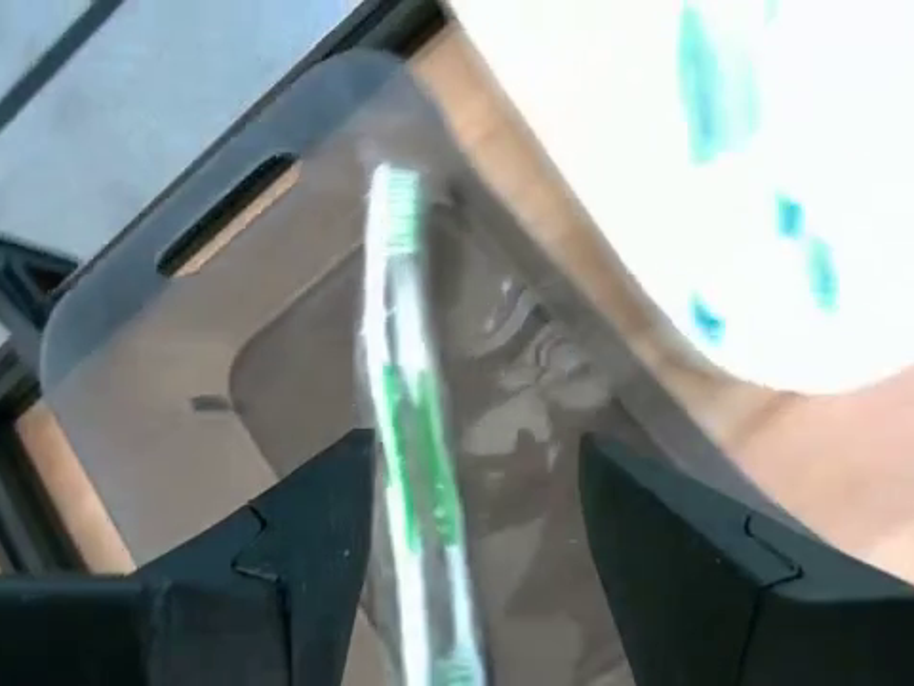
> Teleop check — nudging the hand 200mm forward, would it still be short of the green wrapped toothbrush at (410, 401)?
no
> Looking at the image, is the green wrapped toothbrush at (410, 401) situated on the gripper's left or right?
From the hand's current position, the green wrapped toothbrush at (410, 401) is to the left.
